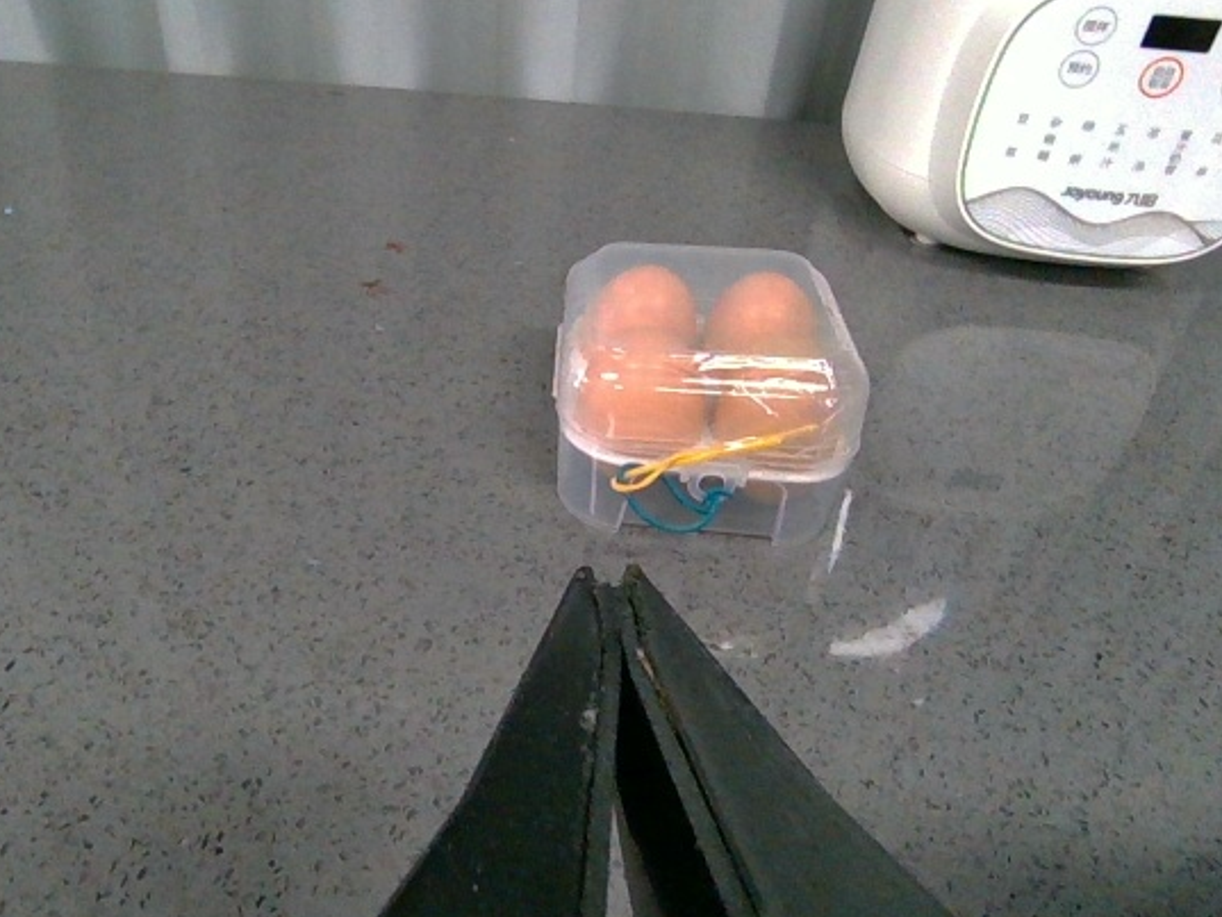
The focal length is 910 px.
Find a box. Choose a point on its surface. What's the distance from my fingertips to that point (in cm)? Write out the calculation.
Where the fingertips would meet: at (592, 601), depth ≈ 10.2 cm
Box: at (708, 367), depth ≈ 28.8 cm
Forward = object depth - fingertip depth = 28.8 - 10.2 = 18.6 cm
Right of the fingertips ≈ 5.3 cm
Down from the fingertips ≈ -3.5 cm
Total distance = √(forward² + right² + down²) = √(18.6² + 5.3² + (-3.5)²) = 19.7 cm
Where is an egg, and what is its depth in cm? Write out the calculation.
Position in the image: (647, 299)
Edge pixels: (595, 301), (695, 304)
Span in pixels = √((695 - 595)² + (304 - 301)²) = 100 px
True span ≈ 3.6 cm
Depth = focal length × true span / span in pixels = 910 × 3.6 / 100 = 32.8 cm
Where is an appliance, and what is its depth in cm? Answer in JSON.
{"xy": [1043, 110], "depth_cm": 43.0}
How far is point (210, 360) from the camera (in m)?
0.382
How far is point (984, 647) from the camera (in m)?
0.273
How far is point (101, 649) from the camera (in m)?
0.255
